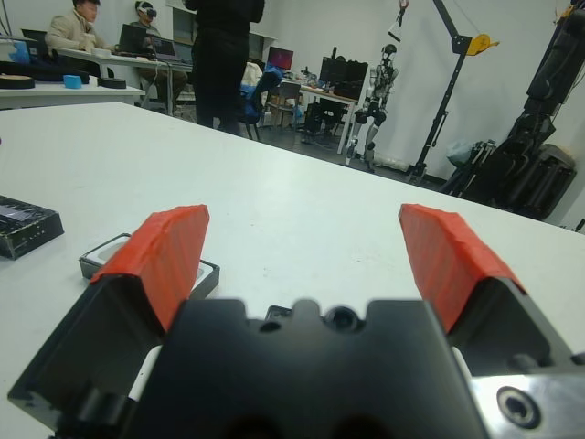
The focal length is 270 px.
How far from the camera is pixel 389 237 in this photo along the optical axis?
40.6cm

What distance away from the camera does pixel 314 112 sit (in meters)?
3.948

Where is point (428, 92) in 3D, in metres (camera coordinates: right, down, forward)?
(1.377, -1.564, 2.952)

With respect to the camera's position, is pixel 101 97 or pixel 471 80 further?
pixel 471 80

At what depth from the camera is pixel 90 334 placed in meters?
0.061

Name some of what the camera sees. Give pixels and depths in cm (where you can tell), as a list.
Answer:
- box [98, 260]
- lid [26, 227]: 23.9 cm

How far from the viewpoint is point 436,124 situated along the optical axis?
2770mm

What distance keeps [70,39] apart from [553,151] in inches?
170.91

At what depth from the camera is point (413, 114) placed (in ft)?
10.157

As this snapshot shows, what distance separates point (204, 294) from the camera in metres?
0.238

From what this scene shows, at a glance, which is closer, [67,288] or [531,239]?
[67,288]

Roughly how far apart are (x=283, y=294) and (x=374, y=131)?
3293 millimetres

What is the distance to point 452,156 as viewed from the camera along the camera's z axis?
2945mm

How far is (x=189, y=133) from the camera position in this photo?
0.664 meters

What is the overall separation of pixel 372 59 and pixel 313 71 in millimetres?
865

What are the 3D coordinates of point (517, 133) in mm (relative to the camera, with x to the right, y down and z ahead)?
(1176, -564, 1466)

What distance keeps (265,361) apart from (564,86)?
197.9 centimetres

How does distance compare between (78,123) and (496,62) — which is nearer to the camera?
(78,123)
